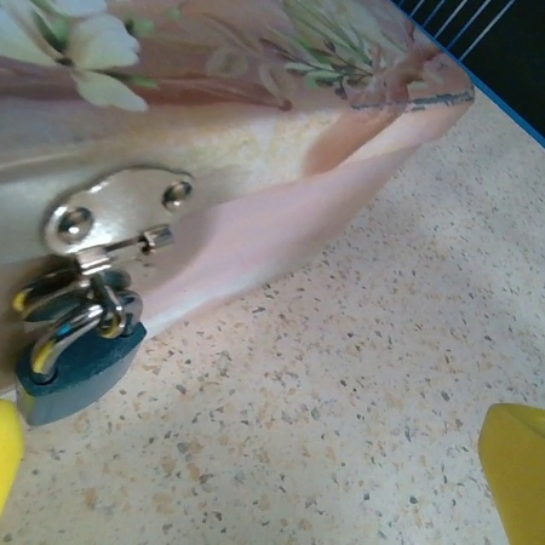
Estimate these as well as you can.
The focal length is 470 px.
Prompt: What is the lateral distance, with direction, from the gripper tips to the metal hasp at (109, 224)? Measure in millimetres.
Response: left by 20 mm

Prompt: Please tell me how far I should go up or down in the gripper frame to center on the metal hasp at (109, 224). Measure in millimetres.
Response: up by 45 mm

